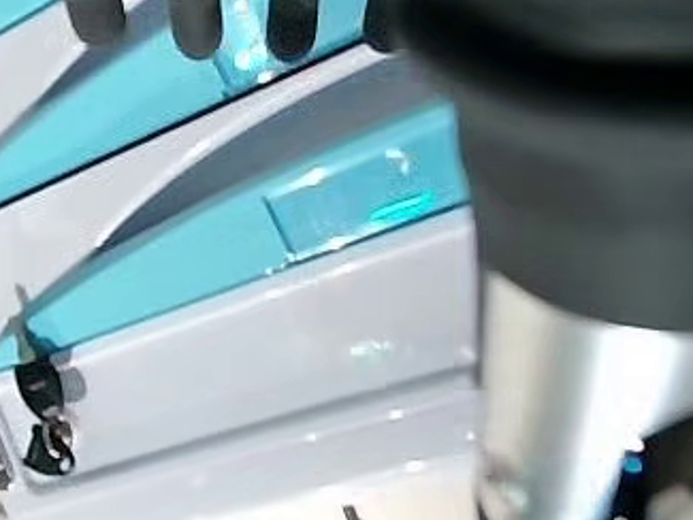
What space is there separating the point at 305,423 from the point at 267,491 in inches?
1.30

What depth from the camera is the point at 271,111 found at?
0.234 m

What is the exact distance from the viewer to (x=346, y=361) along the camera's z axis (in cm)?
24.5

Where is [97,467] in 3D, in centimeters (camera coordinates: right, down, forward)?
(-10.7, 8.9, 26.5)

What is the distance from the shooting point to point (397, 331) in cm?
24.2

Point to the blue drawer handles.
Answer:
[205,222]

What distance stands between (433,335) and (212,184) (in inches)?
3.89

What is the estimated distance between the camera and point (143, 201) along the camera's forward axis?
24.7 centimetres

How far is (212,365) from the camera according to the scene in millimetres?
254

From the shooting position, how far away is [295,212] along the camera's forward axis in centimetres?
23.9

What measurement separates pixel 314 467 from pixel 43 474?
0.404 ft

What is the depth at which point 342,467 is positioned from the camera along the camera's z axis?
24.8 cm

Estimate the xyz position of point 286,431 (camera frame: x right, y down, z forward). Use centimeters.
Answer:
(-2.4, 6.6, 24.9)

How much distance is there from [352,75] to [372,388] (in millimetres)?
112

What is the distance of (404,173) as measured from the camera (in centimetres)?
23.1
